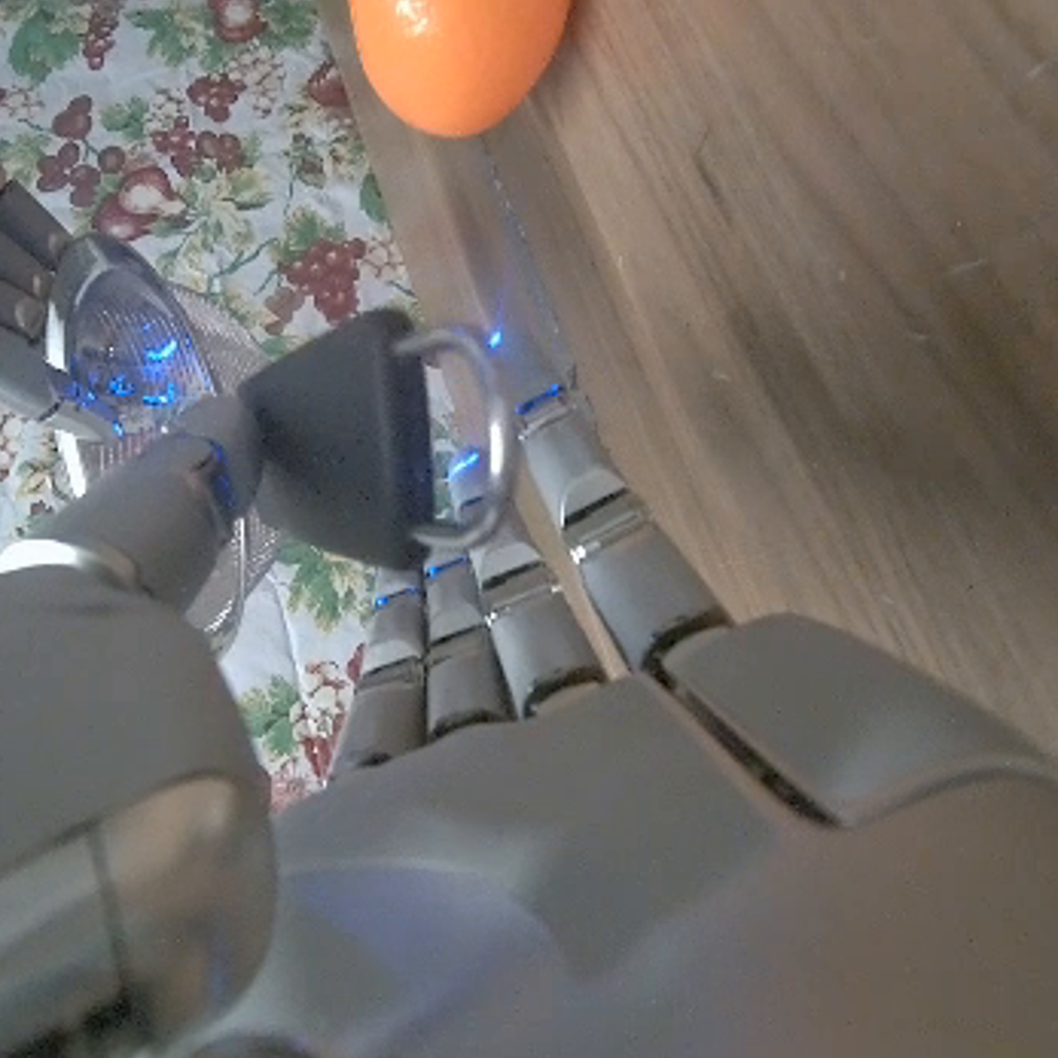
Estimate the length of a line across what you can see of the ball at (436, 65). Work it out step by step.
Physical size: about 6.1 cm
Edge pixels: (364, 65), (550, 65)
Size in the image = 550 - 364 = 186 px
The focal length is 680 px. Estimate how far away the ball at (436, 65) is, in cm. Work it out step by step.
Depth = focal length * physical size / size in the image = 680 * 6.1 / 186 = 22.3 cm
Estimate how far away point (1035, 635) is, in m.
0.131
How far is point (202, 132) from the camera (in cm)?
68.9
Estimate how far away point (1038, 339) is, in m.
0.115
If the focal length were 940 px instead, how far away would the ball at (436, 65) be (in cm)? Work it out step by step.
Depth = focal length * physical size / size in the image = 940 * 6.1 / 186 = 30.8 cm
